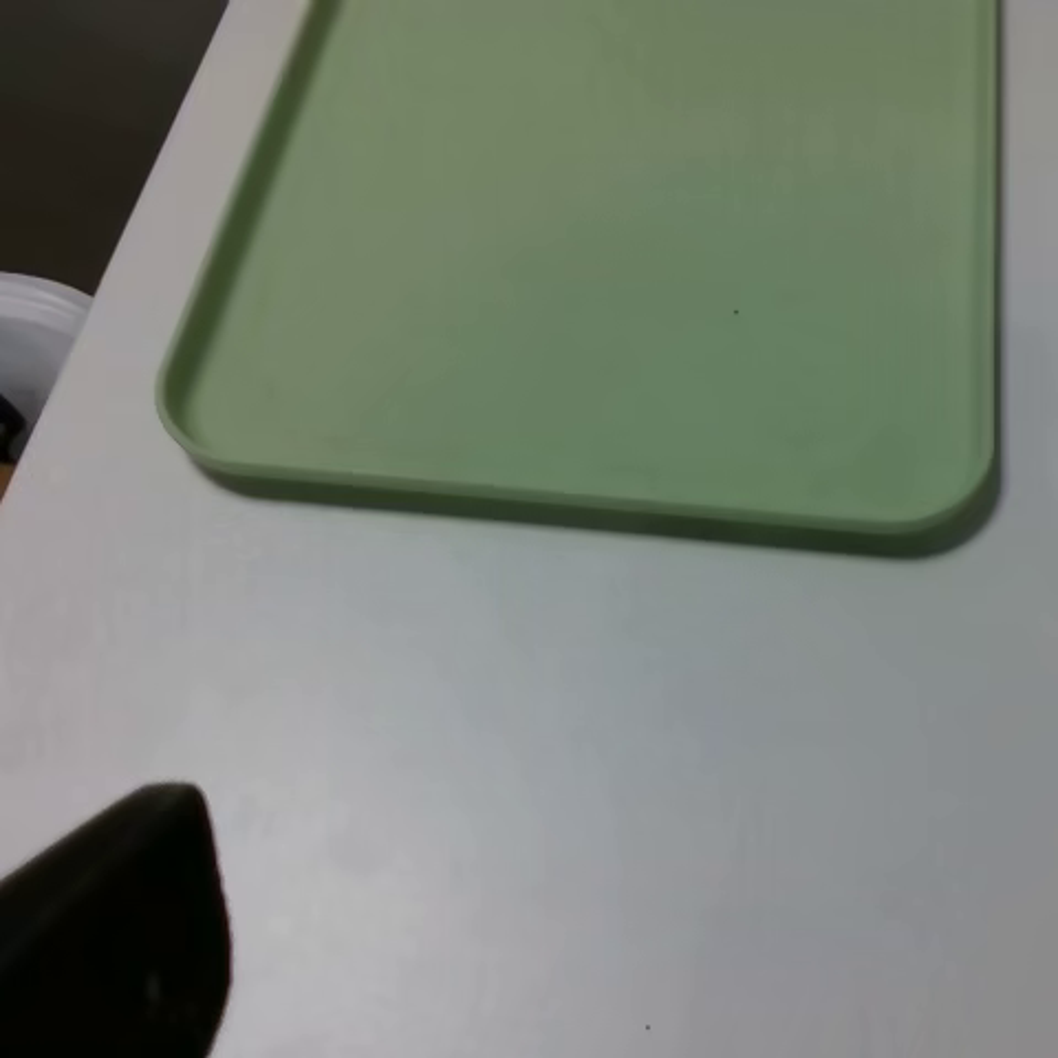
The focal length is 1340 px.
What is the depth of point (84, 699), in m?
0.38
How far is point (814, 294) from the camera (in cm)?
45.8
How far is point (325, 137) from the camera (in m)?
0.50
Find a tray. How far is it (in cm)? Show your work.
Location: (618, 245)
Edge pixels: (206, 273), (1000, 278)
Apparent size = √((1000 - 206)² + (278 - 273)²) = 794 px
True size ≈ 26.9 cm
Distance = focal length × true size / apparent size = 1340 × 26.9 / 794 = 45.4 cm
